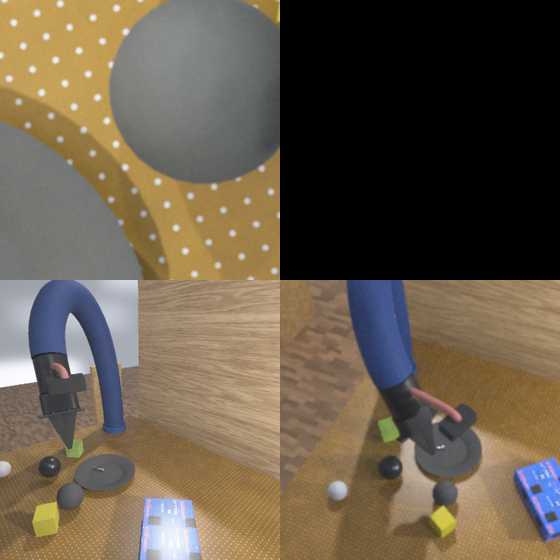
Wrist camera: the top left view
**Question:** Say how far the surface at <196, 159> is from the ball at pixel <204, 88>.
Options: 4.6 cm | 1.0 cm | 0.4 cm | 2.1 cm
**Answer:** 2.1 cm

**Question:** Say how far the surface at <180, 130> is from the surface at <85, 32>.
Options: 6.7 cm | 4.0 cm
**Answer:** 6.7 cm

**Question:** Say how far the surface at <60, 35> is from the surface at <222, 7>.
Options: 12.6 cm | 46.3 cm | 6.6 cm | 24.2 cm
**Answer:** 6.6 cm

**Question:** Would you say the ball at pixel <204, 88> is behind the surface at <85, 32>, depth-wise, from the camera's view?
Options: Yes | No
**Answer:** No

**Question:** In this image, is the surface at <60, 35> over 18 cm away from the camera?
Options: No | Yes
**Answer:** Yes

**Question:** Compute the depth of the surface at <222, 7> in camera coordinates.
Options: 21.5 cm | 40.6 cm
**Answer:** 21.5 cm

